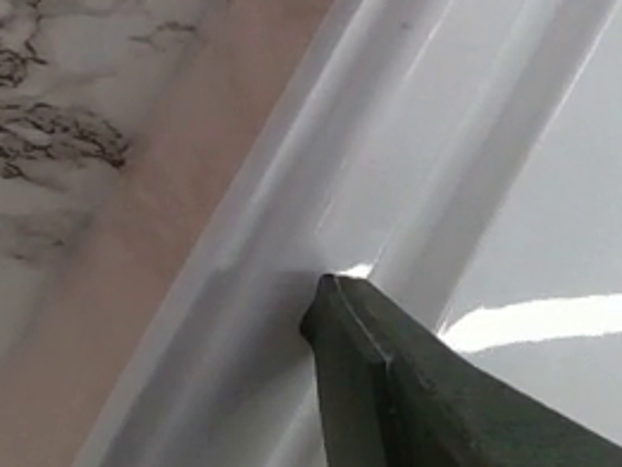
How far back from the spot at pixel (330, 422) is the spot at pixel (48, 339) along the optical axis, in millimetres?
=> ~143 millimeters
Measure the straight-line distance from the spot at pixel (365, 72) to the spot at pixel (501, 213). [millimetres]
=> ~31 millimeters
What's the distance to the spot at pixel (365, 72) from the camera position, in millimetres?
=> ~150 millimeters
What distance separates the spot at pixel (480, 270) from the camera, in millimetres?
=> ~163 millimeters
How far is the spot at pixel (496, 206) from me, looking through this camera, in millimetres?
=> ~162 millimeters
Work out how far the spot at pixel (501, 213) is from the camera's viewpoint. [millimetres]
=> ~162 millimeters
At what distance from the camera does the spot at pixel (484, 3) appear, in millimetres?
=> ~154 millimeters
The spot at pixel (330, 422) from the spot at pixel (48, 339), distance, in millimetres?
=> ~161 millimeters
